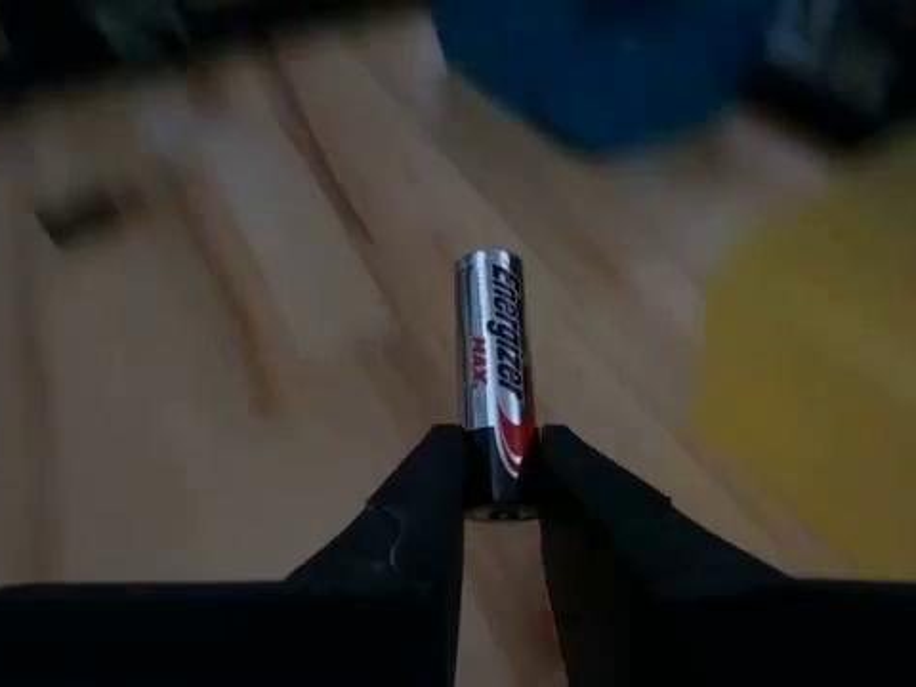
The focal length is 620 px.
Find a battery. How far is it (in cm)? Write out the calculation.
Position in the image: (493, 336)
Edges: (460, 386), (530, 382)
Size in pixels = sqrt((530 - 460)**2 + (386 - 382)**2) = 70 px
True size ~ 1.2 cm
Distance from the camera = focal length * true size / size in pixels = 620 * 1.2 / 70 = 10.6 cm
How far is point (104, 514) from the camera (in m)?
0.197
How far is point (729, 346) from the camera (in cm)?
23.0
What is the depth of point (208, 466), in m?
0.207
